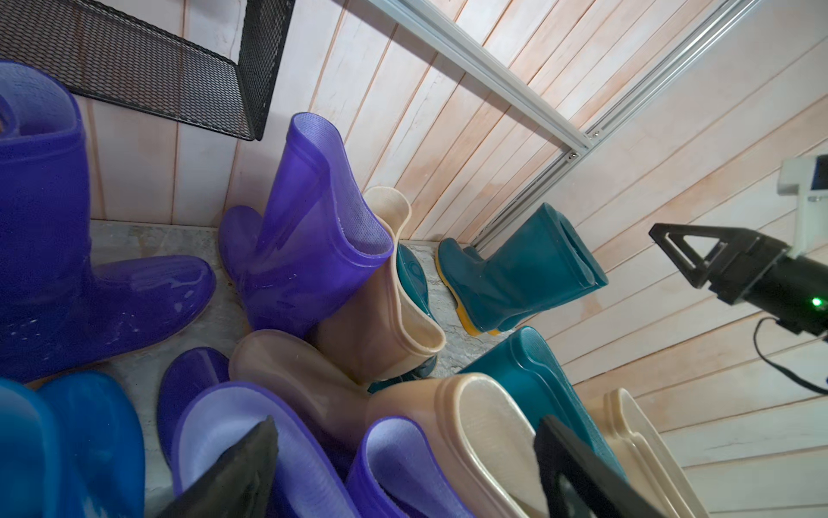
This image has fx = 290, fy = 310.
Turn this picture upside down. Is the blue boot at pixel (x=70, y=430) then on the right or left of the beige boot at pixel (x=377, y=337)?
Answer:
Right.
If this image were projected onto a thin translucent screen, which side of the beige boot at pixel (x=377, y=337) would the blue boot at pixel (x=70, y=430) seem to be on, right or left, to someone standing behind the screen?
Answer:
Right.
For the purple boot at pixel (x=82, y=314) to be kept by the crop, which half of the frame should be trimmed off, left or right?
Answer:
Right.
Suppose two copies of the purple boot at pixel (x=82, y=314) slid sideways at the same speed in opposite directions. Which way, right or left, is the one that exits the photo last going?
Answer:
Right.
